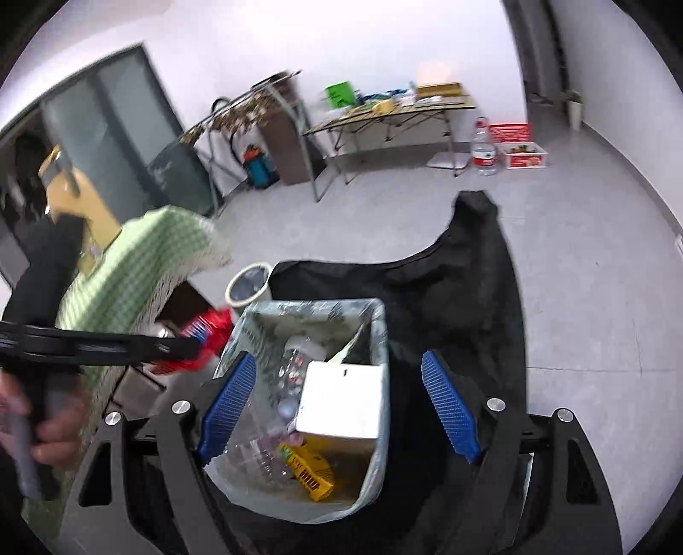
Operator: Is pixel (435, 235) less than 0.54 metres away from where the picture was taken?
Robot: no
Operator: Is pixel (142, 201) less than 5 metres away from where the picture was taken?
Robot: yes
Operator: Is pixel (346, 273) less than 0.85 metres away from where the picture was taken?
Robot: yes
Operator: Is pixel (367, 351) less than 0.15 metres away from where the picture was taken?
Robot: no
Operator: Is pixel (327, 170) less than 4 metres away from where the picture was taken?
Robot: yes
